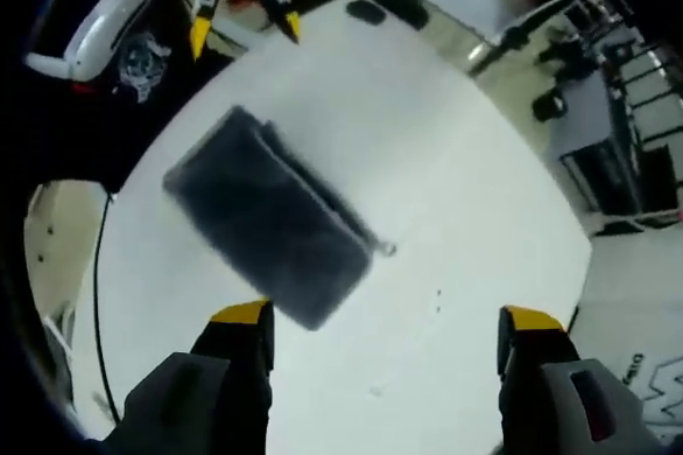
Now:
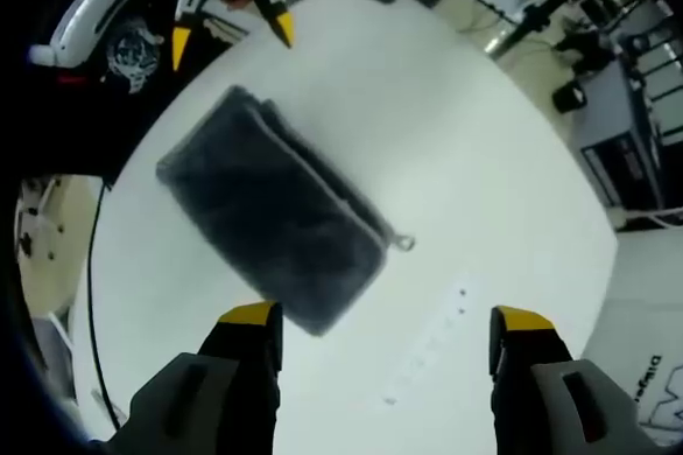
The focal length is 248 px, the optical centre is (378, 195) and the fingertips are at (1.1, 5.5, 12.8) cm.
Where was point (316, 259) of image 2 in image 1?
[309, 263]
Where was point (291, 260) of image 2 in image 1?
[287, 264]
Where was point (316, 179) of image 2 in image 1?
[310, 192]
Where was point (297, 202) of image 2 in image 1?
[293, 213]
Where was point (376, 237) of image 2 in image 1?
[362, 244]
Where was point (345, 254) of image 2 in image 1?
[336, 259]
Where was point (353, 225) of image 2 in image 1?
[342, 234]
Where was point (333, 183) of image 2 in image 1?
[325, 196]
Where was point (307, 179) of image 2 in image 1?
[302, 192]
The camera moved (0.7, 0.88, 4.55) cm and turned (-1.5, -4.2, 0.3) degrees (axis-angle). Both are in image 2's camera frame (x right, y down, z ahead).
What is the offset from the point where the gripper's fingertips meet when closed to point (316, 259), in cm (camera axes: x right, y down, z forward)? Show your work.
Same point in image 1: (309, 263)
Lens distortion: too large to triangulate
Estimated depth ≈ 29.2 cm
Right of the camera ≈ -7.7 cm
Down from the camera ≈ 7.8 cm
Offset = (right, down, depth) - fingertips = (-7.7, 7.8, 29.2) - (1.1, 5.5, 12.8) = (-8.8, 2.3, 16.4) cm
Would the fingertips close on that exact spot? no
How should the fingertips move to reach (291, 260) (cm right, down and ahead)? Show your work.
Same point in image 1: (287, 264)
Lens distortion: too large to triangulate
Estimated depth ≈ 28.5 cm
Right of the camera ≈ -10.7 cm
Down from the camera ≈ 8.0 cm
Offset = (right, down, depth) - fingertips = (-10.7, 8.0, 28.5) - (1.1, 5.5, 12.8) = (-11.8, 2.5, 15.7) cm
Would the fingertips close on that exact spot? no
